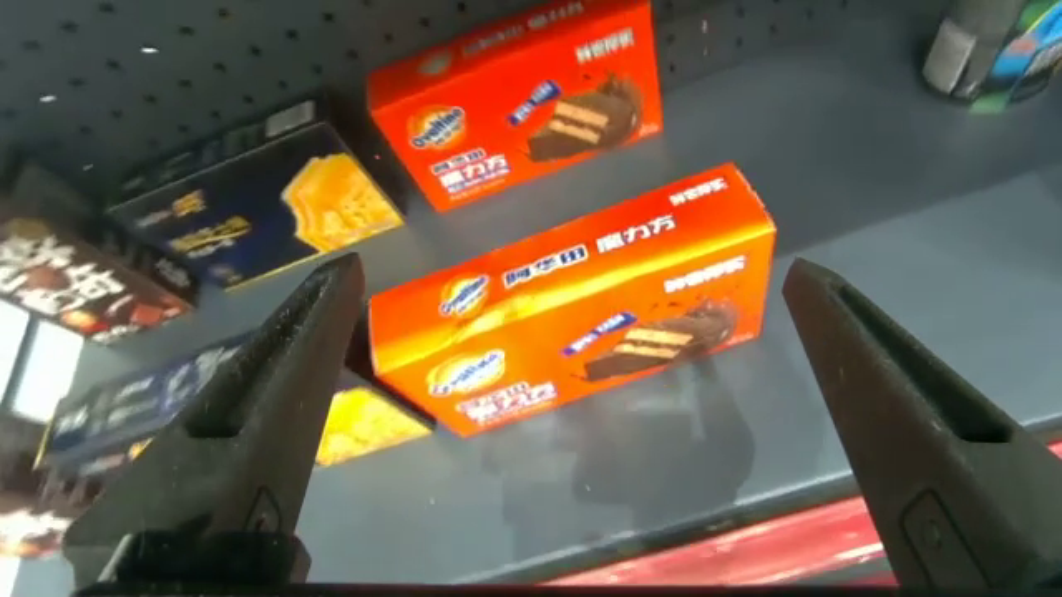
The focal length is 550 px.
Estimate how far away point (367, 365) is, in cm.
25.4
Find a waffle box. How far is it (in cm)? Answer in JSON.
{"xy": [263, 198], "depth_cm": 36.3}
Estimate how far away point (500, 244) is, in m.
0.38
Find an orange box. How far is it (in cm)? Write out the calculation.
Position in the image: (495, 108)
Edge pixels: (392, 146), (652, 49)
Apparent size = √((652 − 392)² + (146 − 49)²) = 278 px
Physical size ≈ 17.4 cm
Distance from the camera = focal length × physical size ÷ apparent size = 550 × 17.4 ÷ 278 = 34.4 cm
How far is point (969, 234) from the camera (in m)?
0.29
